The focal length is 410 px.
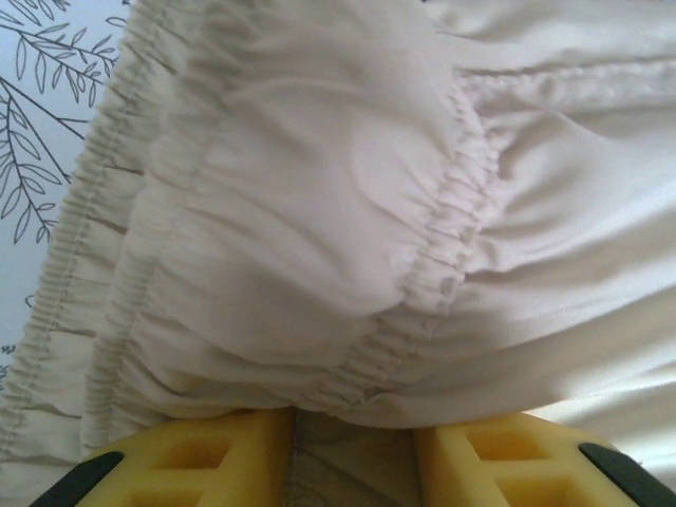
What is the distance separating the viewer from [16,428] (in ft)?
0.301

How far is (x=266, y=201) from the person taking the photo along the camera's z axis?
0.101 m

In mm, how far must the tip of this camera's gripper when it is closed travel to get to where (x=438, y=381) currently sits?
22

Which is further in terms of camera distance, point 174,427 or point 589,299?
point 589,299

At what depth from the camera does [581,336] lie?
99mm

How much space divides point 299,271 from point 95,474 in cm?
5.3

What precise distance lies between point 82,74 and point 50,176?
0.027 metres

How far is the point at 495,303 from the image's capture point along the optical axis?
9.6 centimetres

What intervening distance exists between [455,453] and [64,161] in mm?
106

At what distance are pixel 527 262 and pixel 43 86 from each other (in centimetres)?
12.4

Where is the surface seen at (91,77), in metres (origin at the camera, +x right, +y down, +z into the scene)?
(-0.062, -0.044, 0.100)

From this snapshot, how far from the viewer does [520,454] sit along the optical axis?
0.228 ft

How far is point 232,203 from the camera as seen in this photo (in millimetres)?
102

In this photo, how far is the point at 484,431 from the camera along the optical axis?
0.071m

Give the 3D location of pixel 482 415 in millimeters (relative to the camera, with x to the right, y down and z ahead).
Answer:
(25, 28, 72)

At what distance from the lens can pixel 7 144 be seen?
0.314 ft

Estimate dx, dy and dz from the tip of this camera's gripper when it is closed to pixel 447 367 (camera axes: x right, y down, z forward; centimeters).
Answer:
(2.4, -0.7, 0.5)

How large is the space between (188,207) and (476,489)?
8.7cm

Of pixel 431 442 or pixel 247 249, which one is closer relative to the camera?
pixel 431 442

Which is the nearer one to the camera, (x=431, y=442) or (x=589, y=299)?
(x=431, y=442)

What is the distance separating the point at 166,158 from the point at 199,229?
0.022 meters

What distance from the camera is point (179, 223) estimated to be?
10.4 centimetres

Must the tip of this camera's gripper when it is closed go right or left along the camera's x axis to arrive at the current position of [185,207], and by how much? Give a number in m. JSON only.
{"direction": "left", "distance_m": 0.042}

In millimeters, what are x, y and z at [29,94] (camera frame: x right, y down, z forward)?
(-75, -38, 97)
